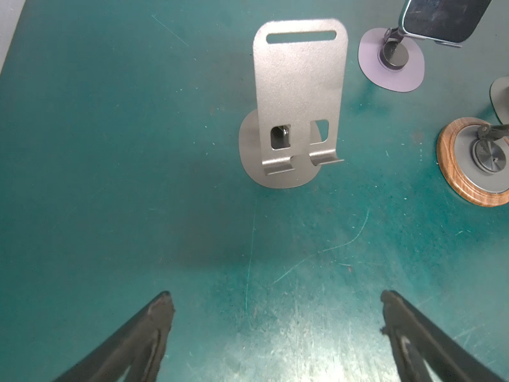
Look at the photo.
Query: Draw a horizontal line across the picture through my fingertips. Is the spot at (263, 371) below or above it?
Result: In the picture, the spot at (263, 371) is below the fingertips.
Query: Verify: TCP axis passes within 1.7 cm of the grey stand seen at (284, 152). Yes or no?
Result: no
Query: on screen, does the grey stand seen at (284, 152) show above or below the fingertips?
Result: In the shot, the grey stand seen at (284, 152) is above the fingertips.
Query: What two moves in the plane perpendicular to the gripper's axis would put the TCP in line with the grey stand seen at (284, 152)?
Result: You'd move 7 mm right and 39 mm up.
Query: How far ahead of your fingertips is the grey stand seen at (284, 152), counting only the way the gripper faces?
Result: I'd say 85 mm.
